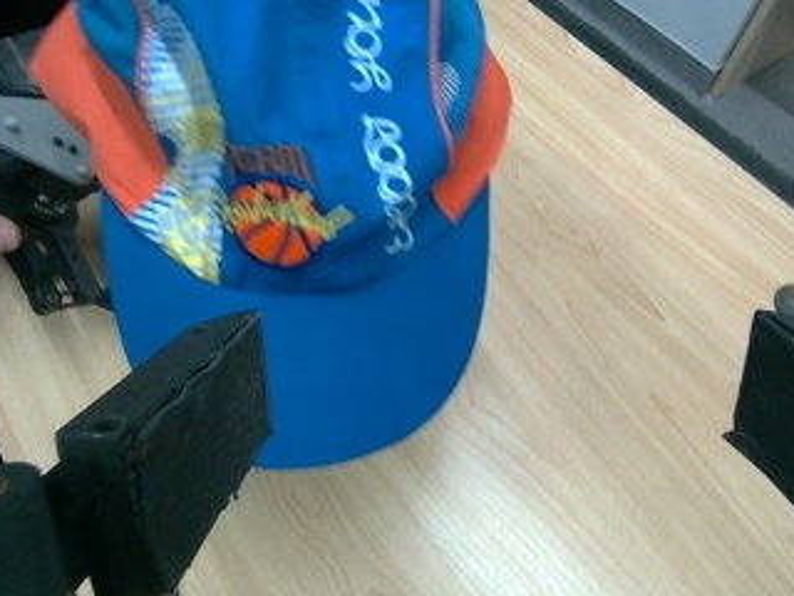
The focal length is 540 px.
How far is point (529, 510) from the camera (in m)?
0.332
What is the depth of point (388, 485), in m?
0.332
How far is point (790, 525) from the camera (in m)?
0.341
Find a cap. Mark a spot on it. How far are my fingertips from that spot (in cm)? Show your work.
Where the fingertips would meet: pixel (498, 329), depth ~ 11.2 cm
Cap: pixel (291, 122), depth ~ 16.7 cm
Forward = object depth - fingertip depth = 16.7 - 11.2 = 5.5 cm
Right of the fingertips ~ -6.0 cm
Down from the fingertips ~ -6.1 cm
Distance = sqrt(forward**2 + right**2 + down**2) = sqrt(5.5**2 + (-6.0)**2 + (-6.1)**2) = 10.2 cm
